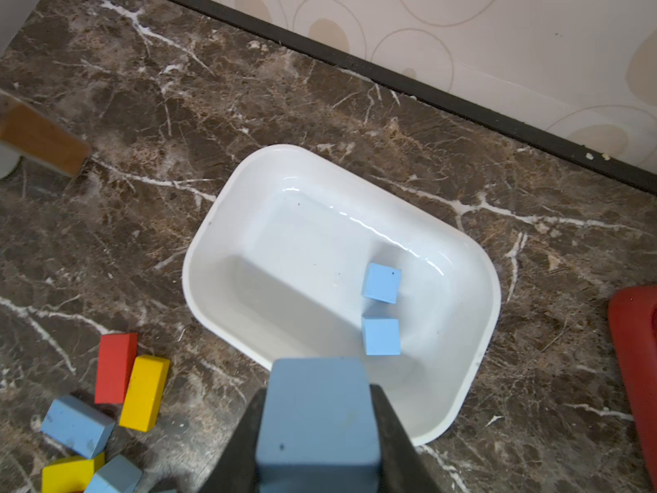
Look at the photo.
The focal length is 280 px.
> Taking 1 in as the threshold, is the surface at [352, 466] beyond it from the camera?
yes
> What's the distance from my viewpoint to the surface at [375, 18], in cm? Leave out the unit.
31.0
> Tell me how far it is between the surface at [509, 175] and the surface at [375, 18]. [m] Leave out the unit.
0.220
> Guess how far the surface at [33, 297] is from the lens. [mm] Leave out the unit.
289
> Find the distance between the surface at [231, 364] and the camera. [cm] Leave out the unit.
27.6
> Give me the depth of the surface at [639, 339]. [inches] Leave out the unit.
9.6
